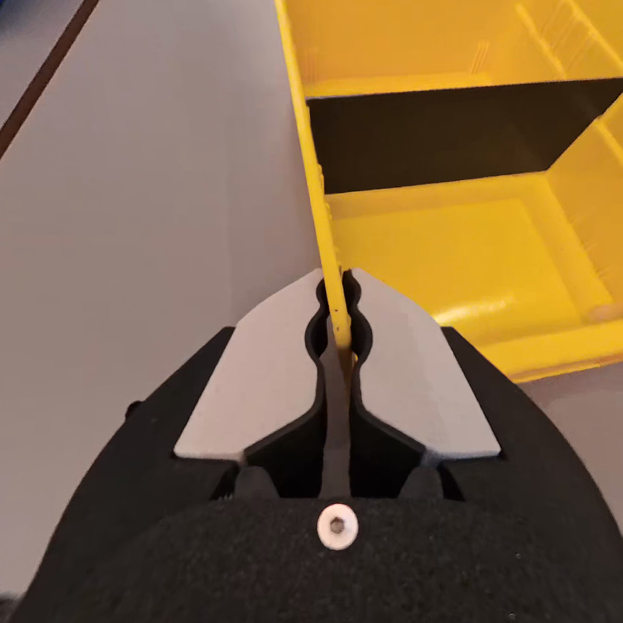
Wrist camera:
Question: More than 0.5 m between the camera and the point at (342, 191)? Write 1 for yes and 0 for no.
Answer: 0

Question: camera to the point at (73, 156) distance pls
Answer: As far as I can tell, the point at (73, 156) is 0.260 m from the camera.

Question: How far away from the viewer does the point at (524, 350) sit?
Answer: As far as I can tell, the point at (524, 350) is 0.141 m from the camera.

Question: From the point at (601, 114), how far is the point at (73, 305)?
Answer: The direct distance between the point at (601, 114) and the point at (73, 305) works out to 0.355 m.

